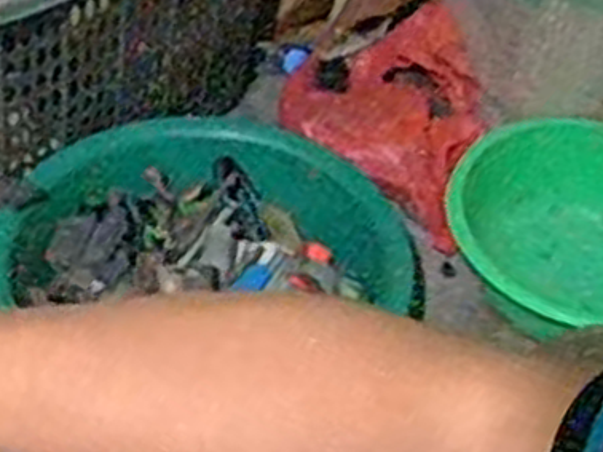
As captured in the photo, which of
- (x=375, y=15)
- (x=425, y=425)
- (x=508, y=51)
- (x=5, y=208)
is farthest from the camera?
(x=375, y=15)

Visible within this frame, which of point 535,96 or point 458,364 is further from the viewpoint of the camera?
point 535,96

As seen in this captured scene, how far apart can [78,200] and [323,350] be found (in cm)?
66.1

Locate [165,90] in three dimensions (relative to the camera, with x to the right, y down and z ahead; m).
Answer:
(-0.130, -0.129, 1.080)

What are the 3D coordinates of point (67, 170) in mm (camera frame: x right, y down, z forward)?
(-211, -50, 1026)

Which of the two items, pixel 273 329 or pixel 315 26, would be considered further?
pixel 315 26

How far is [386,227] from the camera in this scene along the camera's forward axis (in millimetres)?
1093

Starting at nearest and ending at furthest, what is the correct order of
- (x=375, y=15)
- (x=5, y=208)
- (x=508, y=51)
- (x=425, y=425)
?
(x=425, y=425) < (x=5, y=208) < (x=508, y=51) < (x=375, y=15)

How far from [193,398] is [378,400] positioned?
64mm

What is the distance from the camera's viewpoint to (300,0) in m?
1.229

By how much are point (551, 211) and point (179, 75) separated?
0.385 m

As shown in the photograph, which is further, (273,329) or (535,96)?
(535,96)

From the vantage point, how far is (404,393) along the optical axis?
1.299 feet

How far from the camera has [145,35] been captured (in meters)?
1.036

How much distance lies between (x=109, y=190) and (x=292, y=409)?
681 millimetres

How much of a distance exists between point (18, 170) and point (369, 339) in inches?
26.31

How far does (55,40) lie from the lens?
0.959 meters

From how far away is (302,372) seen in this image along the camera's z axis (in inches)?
15.50

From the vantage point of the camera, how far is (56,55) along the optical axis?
96.7 cm

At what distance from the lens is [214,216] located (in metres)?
1.052

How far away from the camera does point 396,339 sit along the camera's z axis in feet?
1.343

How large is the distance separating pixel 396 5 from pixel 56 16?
43.1cm

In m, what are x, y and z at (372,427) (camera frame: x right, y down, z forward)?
(0.024, 0.068, 0.392)
